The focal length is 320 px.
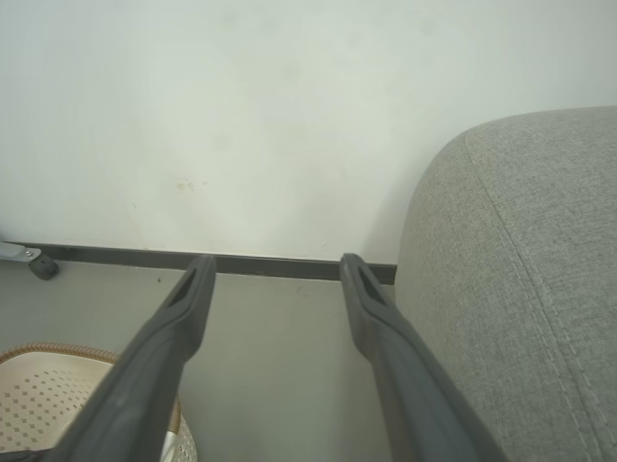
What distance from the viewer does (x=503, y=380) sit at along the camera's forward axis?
140 mm

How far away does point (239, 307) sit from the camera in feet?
1.926

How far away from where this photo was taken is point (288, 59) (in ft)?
1.318

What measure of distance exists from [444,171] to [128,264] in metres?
0.691

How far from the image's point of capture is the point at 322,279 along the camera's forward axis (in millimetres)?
618

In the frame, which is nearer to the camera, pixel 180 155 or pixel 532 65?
pixel 532 65

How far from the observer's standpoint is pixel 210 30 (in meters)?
0.397

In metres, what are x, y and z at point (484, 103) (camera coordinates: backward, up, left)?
(-0.389, 0.150, -0.207)

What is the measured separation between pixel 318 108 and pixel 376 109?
0.075 metres

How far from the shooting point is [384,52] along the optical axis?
378mm

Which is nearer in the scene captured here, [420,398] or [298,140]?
[420,398]

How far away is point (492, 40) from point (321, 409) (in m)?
0.492

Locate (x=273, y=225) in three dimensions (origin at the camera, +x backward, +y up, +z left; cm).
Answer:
(-56.7, 1.0, 6.3)

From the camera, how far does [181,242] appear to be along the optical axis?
64.1 centimetres

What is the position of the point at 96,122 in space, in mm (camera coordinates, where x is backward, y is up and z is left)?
(-507, 179, 349)

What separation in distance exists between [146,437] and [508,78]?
17.92 inches

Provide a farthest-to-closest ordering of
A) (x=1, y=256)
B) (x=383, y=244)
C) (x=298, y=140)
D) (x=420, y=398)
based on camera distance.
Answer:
(x=1, y=256), (x=383, y=244), (x=298, y=140), (x=420, y=398)

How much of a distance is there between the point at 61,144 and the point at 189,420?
0.526m

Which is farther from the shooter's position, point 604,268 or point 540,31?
point 540,31

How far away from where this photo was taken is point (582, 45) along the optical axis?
0.337 meters

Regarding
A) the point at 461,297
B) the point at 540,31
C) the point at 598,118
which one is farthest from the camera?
the point at 540,31

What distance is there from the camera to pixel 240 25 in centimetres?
38.9

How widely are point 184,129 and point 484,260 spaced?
45.0 cm
